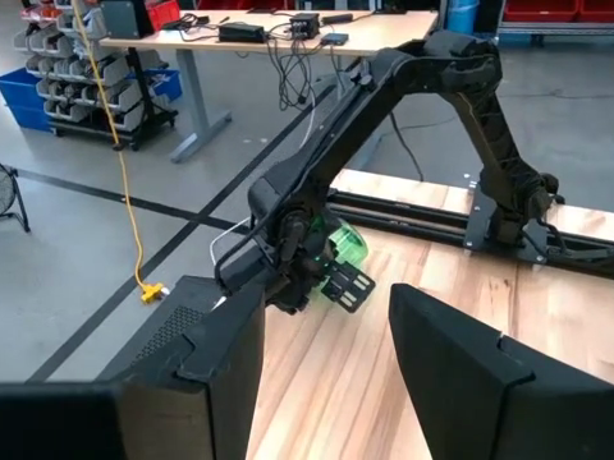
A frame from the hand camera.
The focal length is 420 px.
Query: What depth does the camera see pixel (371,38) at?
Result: roughly 6.5 feet
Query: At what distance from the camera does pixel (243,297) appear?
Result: roughly 0.3 feet
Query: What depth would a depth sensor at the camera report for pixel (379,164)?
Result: roughly 8.5 feet
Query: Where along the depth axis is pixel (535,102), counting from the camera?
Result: roughly 10.5 feet
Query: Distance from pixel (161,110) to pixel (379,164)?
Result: roughly 5.6 feet
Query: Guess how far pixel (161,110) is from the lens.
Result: roughly 10.2 feet
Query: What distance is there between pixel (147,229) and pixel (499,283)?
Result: roughly 6.4 feet
